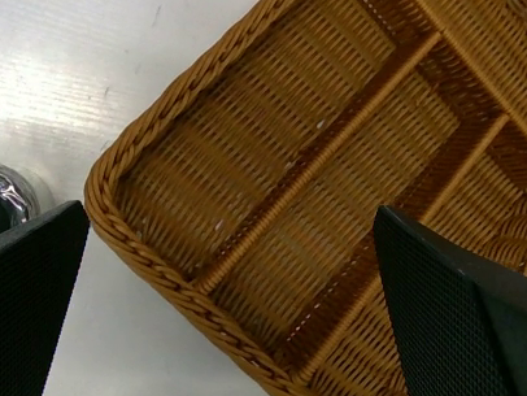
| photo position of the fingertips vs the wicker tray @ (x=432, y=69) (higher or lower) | lower |
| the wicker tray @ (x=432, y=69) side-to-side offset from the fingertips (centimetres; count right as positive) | 15.0 |
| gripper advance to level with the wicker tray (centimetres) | 22.7 |
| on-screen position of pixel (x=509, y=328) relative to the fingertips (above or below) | below |
